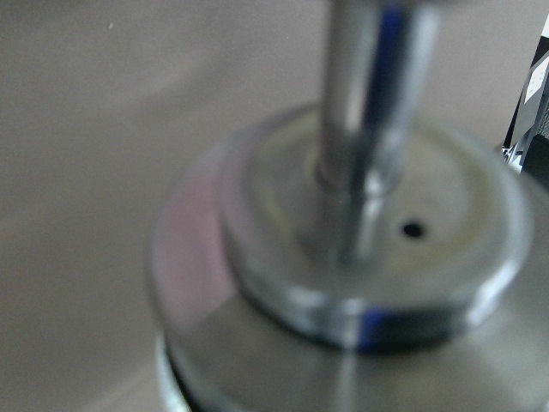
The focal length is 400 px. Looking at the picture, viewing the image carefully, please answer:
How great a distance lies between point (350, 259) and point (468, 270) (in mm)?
37

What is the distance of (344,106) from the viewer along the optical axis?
0.12 metres

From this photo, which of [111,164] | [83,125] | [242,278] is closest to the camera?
[242,278]

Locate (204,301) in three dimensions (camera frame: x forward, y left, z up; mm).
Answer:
(120, 22, -29)

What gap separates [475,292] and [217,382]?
0.262ft

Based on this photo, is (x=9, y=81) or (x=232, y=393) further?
(x=9, y=81)

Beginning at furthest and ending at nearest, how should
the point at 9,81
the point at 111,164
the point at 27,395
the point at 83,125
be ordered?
the point at 27,395
the point at 111,164
the point at 83,125
the point at 9,81

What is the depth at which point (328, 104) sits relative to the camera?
0.407 feet

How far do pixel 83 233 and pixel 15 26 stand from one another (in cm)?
12.9

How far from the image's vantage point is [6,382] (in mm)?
288

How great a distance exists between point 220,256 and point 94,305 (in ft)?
0.70

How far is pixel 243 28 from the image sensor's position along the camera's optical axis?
0.797 ft

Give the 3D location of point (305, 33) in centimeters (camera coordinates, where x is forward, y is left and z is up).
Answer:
(27.4, -2.1, 11.9)

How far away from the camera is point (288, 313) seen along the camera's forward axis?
0.382 ft

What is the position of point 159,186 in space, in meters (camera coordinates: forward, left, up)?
(0.272, 0.080, 0.012)

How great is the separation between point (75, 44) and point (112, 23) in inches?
0.82

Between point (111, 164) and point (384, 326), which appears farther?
point (111, 164)

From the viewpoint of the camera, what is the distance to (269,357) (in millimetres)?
110

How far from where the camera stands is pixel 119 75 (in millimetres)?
212

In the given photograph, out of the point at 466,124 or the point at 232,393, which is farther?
the point at 466,124

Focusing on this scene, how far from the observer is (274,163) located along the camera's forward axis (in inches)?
5.72

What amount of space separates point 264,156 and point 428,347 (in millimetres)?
83

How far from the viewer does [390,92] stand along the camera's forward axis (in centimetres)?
12.0
